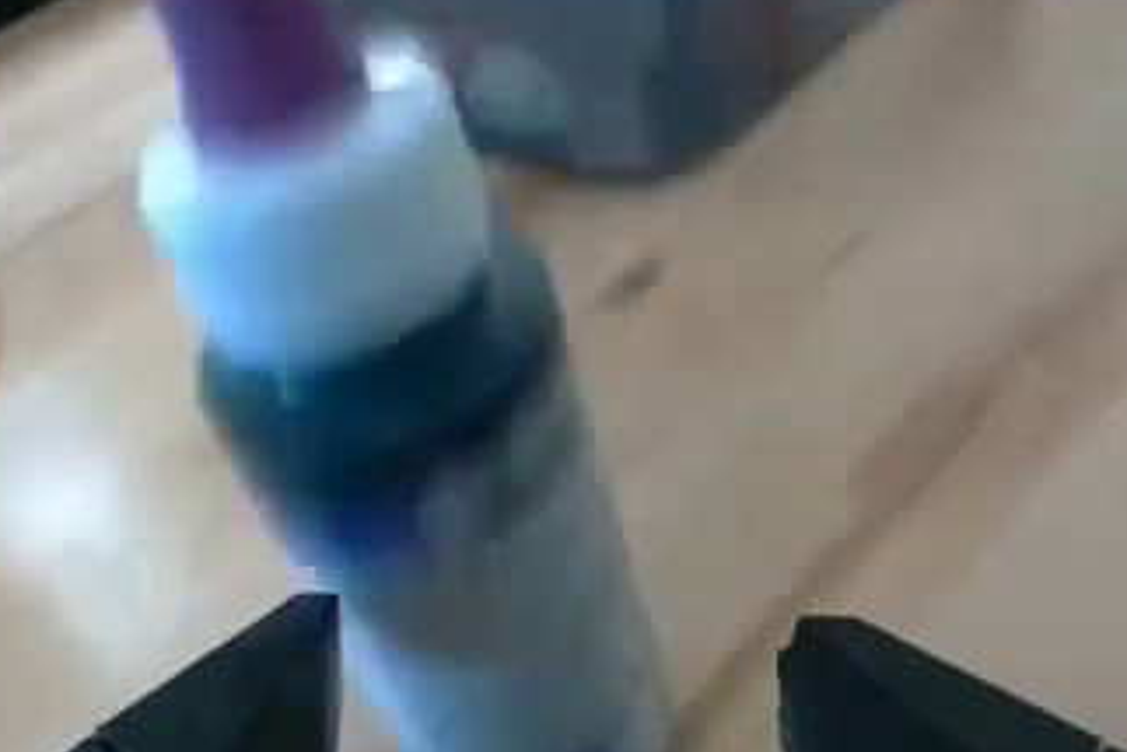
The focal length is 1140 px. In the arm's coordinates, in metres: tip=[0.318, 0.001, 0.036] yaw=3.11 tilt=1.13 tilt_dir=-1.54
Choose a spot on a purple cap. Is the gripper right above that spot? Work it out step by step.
Purple cap: at (264, 54)
Where the gripper would land: (569, 650)
Gap right in the image ≈ -0.015 m
Gap up in the image ≈ 0.013 m
Image right, in the arm's axes = (cos(yaw), sin(yaw)) = (cos(3.11), sin(3.11)) = (-1.000, 0.032)
Image up, in the arm's axes = (-sin(yaw), cos(yaw)) = (-0.032, -1.000)
Move = gap right × image right + gap up × image up = -0.015 × (-1.000, 0.032) + 0.013 × (-0.032, -1.000) = (0.015, -0.013) m
Goal = tip + move = (0.318, 0.001) + (0.015, -0.013) = (0.333, -0.012) m
Length of the move = √(0.015² + (-0.013)²) = 0.01985 m
Lined up (within 0.02 m)? 0.01985 < 0.02, so yes
